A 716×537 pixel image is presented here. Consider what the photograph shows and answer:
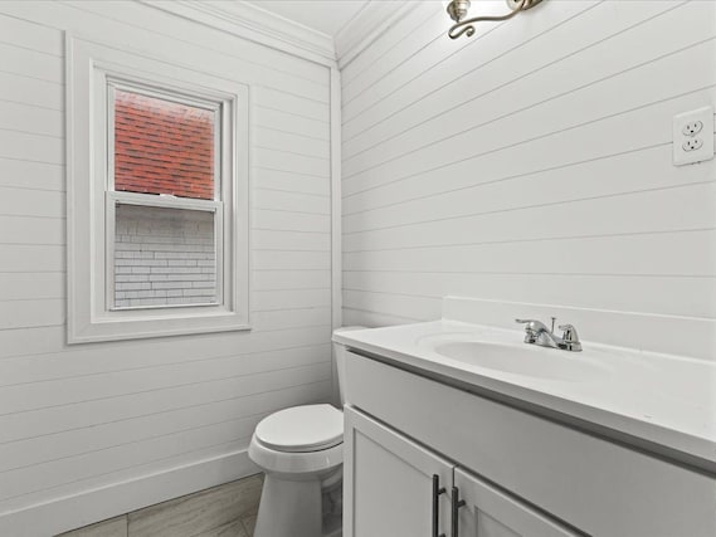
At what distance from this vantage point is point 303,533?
1437mm

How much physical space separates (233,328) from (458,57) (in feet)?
5.19

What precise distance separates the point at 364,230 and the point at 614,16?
132 centimetres

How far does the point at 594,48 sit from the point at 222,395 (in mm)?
2008

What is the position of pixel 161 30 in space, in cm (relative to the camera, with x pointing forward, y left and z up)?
(174, 91, 111)

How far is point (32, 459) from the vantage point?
1469mm

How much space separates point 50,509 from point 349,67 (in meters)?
2.55

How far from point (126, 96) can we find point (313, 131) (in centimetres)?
95

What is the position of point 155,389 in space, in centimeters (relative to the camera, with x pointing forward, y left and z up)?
(173, 94, -56)

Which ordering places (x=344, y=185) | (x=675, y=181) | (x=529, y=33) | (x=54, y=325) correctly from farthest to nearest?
(x=344, y=185)
(x=54, y=325)
(x=529, y=33)
(x=675, y=181)

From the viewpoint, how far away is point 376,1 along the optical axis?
1.85 meters

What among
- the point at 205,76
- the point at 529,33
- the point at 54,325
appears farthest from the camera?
the point at 205,76

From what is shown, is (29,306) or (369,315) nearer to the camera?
(29,306)

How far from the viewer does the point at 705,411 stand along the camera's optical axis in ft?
1.93

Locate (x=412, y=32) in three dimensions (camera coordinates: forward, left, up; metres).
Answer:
(1.76, -0.24, 1.08)

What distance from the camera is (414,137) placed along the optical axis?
174 cm

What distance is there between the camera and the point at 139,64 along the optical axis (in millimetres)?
1688

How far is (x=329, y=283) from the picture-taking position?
2.26 meters

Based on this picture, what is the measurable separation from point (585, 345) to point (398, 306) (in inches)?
34.4

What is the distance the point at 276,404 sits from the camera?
206 cm

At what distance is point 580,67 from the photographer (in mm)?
1146

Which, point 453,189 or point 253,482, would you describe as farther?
point 253,482

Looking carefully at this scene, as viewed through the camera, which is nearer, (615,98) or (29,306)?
(615,98)
